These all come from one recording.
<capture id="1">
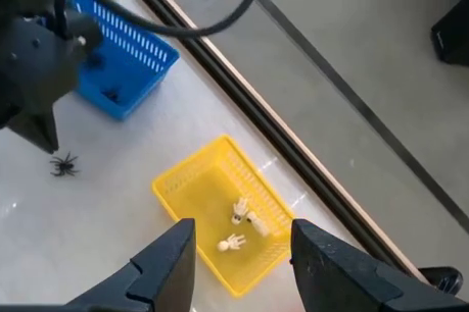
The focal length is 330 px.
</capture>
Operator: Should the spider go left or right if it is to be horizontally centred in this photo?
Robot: right
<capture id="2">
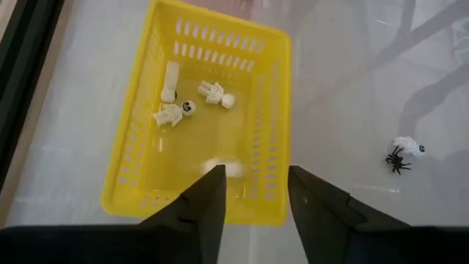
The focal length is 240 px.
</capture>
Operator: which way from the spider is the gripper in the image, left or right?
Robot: left
